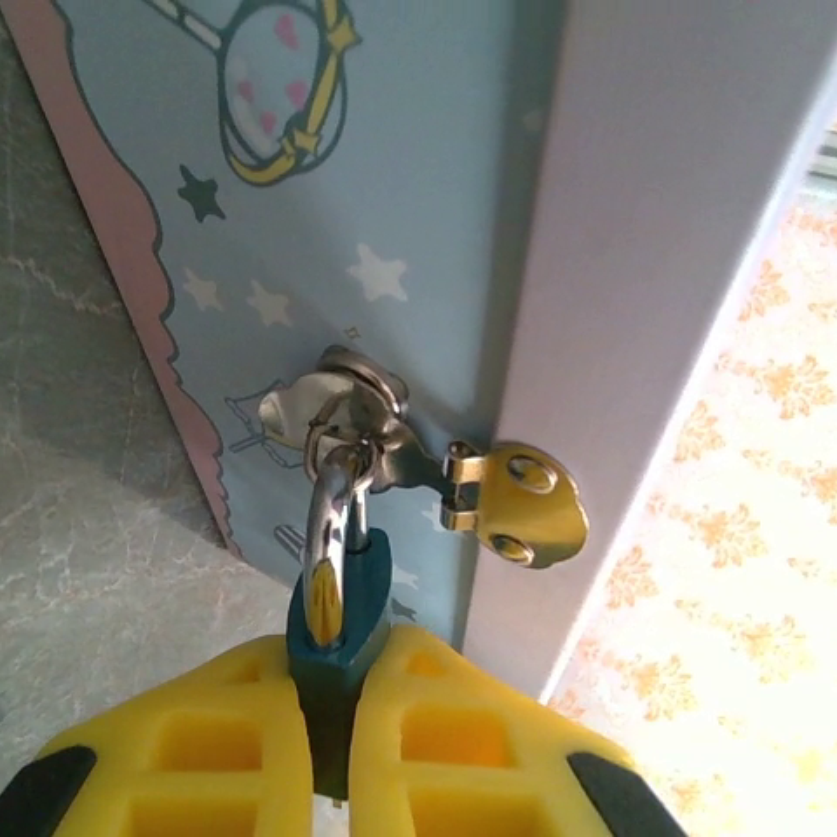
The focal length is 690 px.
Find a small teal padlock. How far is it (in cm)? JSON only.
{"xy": [337, 626], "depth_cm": 7.6}
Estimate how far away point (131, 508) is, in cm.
12.5
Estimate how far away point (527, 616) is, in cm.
9.9
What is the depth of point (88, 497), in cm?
11.4
